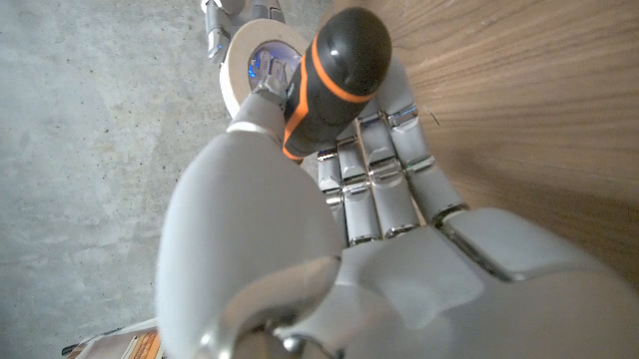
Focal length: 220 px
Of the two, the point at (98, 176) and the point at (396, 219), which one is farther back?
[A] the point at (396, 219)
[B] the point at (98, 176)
B
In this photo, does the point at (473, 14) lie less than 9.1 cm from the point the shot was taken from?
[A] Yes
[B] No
B
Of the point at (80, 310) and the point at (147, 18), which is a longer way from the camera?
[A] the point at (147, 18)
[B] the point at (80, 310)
B
